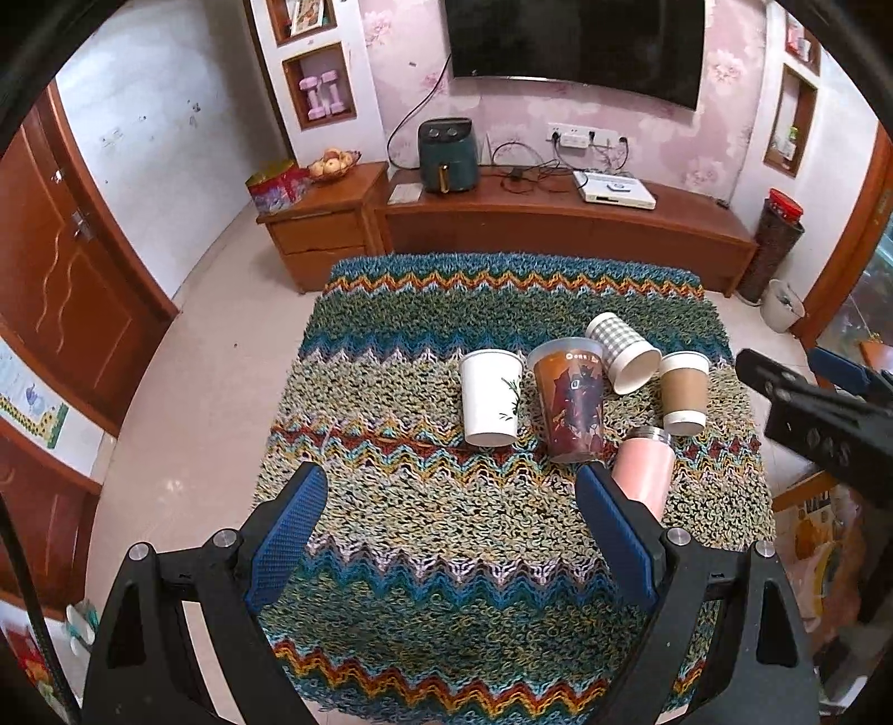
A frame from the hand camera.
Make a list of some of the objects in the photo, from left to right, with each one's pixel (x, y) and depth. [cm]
1. fruit bowl: [347, 160], 118.6 cm
2. green air fryer: [447, 148], 106.6 cm
3. white paper cup: [490, 378], 33.7 cm
4. brown patterned plastic cup: [569, 373], 32.2 cm
5. checkered paper cup: [630, 361], 33.9 cm
6. pink thermos bottle: [643, 468], 27.3 cm
7. brown and white cup: [683, 375], 32.0 cm
8. wooden TV cabinet: [686, 230], 108.0 cm

